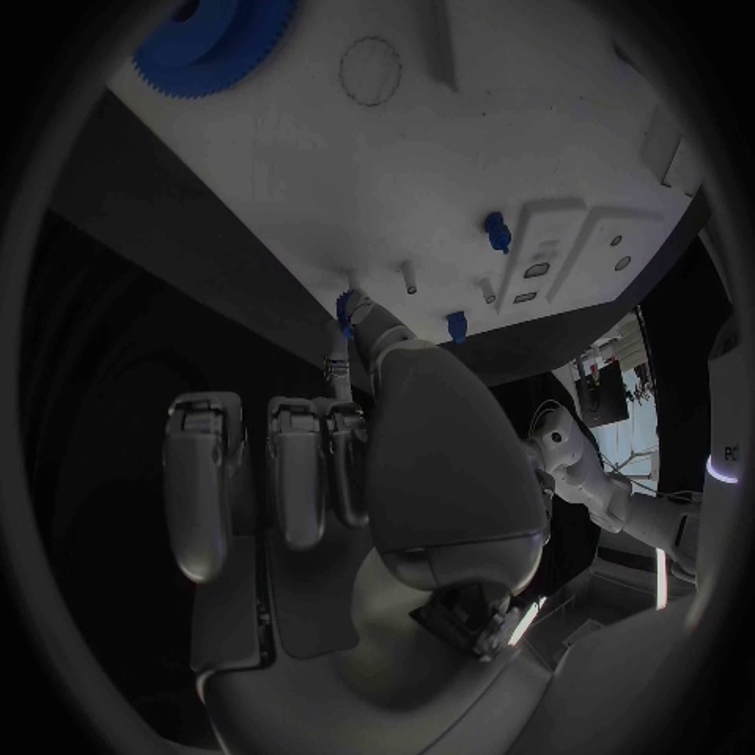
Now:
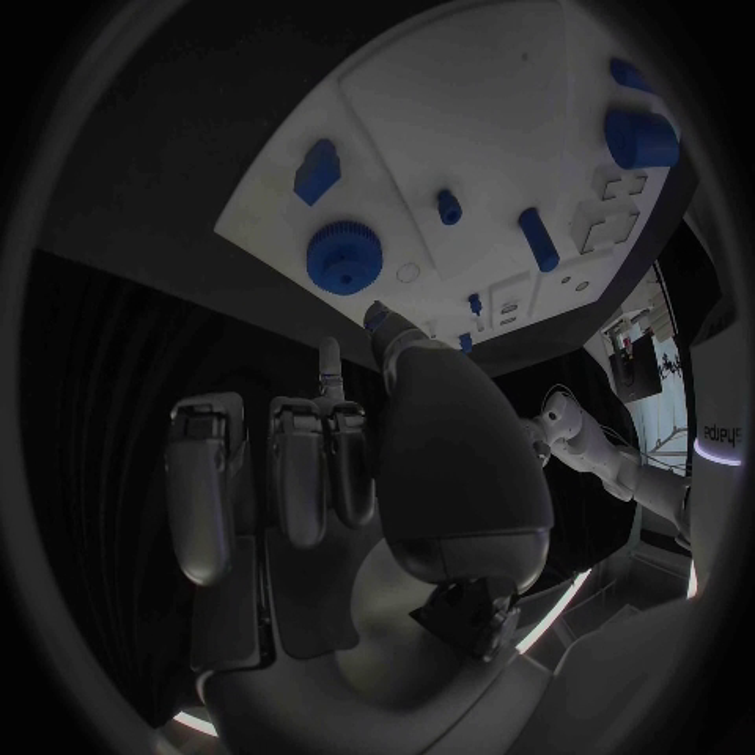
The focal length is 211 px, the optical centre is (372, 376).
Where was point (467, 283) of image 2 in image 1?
[494, 176]
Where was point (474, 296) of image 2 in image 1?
[497, 218]
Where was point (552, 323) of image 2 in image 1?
[561, 322]
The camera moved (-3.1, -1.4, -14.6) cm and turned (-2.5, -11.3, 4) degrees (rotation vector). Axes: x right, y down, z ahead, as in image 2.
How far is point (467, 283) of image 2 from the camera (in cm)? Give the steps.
In image 1: (494, 176)
Lens distortion: too large to triangulate
Estimated depth ≈ 21.2 cm
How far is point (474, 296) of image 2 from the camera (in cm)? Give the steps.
In image 1: (497, 218)
Lens distortion: too large to triangulate
Estimated depth ≈ 23.1 cm
